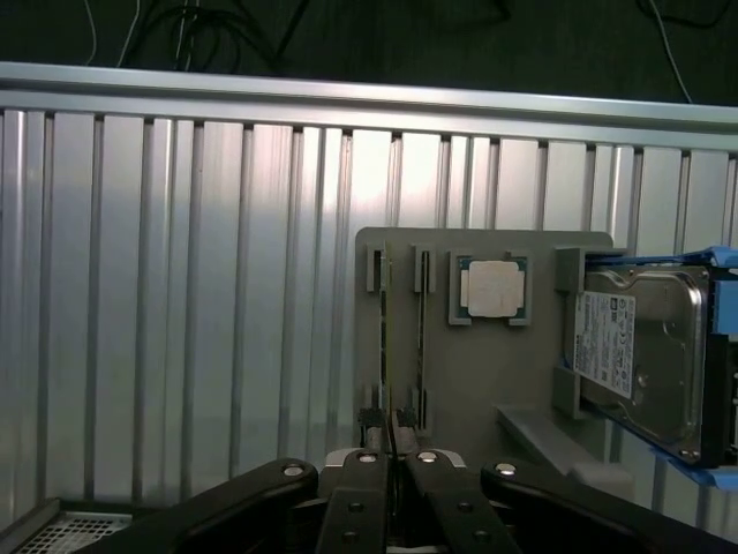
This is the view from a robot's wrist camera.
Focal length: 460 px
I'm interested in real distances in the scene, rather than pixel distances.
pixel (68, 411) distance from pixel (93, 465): 5 centimetres.
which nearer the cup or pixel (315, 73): Not in frame.
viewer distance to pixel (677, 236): 37 centimetres.
